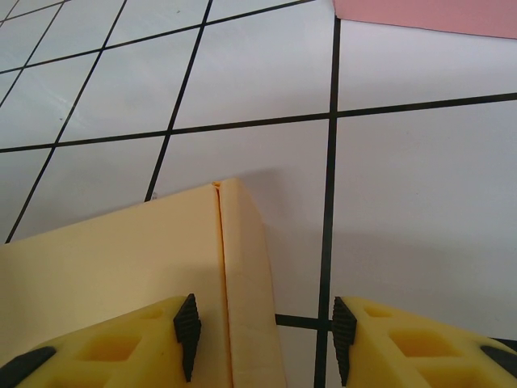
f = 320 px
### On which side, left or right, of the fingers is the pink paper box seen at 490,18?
right

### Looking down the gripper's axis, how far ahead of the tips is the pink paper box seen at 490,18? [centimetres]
9.9

